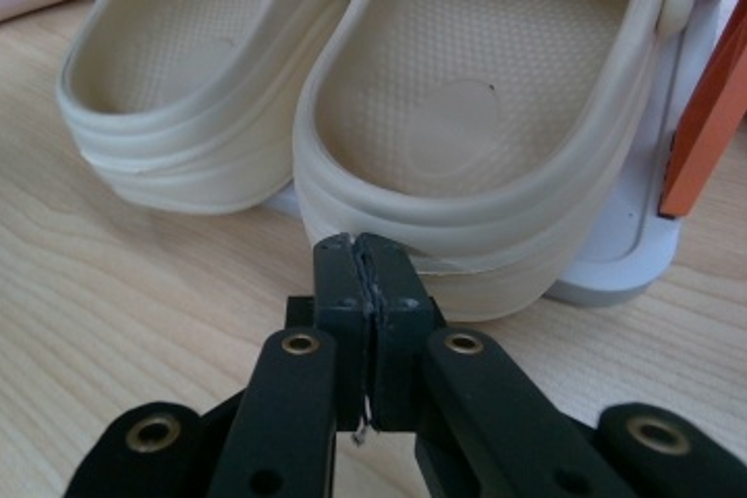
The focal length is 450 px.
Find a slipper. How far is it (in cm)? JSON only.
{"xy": [474, 102], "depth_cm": 13.4}
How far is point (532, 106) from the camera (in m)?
0.128
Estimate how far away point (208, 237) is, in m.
0.184
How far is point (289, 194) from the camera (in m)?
0.172
